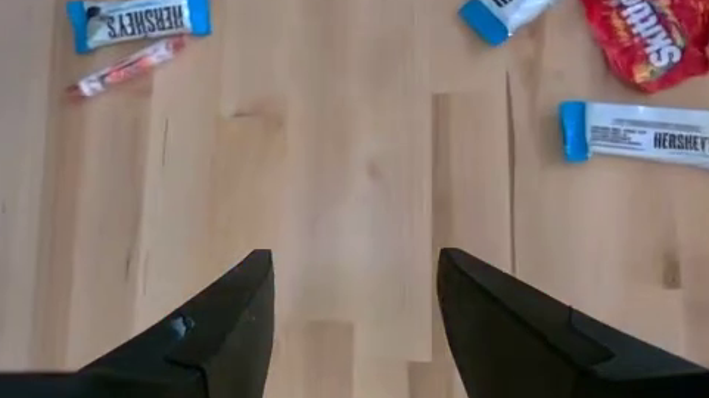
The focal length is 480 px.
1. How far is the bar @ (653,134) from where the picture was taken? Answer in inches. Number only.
10.5
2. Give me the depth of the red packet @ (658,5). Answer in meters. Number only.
0.276
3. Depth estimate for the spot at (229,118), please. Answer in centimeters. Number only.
29.5
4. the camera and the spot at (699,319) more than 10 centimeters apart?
yes
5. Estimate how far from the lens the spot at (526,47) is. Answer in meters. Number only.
0.288
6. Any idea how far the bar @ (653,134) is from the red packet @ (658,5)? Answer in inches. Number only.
3.0
